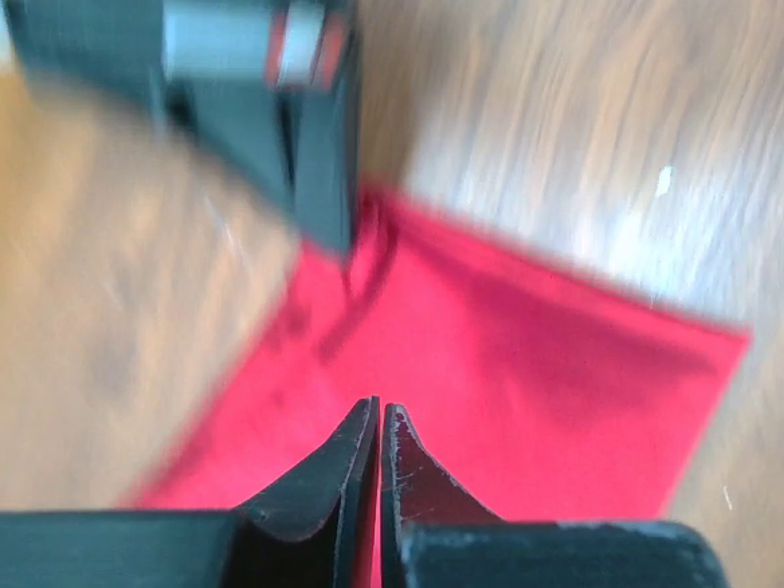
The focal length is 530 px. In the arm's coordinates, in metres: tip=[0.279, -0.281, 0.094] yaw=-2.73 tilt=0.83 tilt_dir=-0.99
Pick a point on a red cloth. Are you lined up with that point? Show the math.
Red cloth: pixel (564, 396)
Spot straight below the gripper: (422, 377)
Gap right in the picture ≈ 0.060 m
Gap up in the picture ≈ -0.007 m
Picture right, in the arm's axes = (cos(yaw), sin(yaw)) = (cos(-2.73), sin(-2.73)) = (-0.916, -0.400)
Picture up, in the arm's axes = (-sin(yaw), cos(yaw)) = (0.400, -0.916)
Move = gap right * picture right + gap up * picture up = 0.060 * (-0.916, -0.400) + (-0.007) * (0.400, -0.916) = (-0.058, -0.018) m
New position = tip + move = (0.279, -0.281) + (-0.058, -0.018) = (0.221, -0.299) m
Distance to move = sqrt((-0.058)^2 + (-0.018)^2) = 0.061 m
Lined up (within 0.02 m)? 0.061 >= 0.02, so no
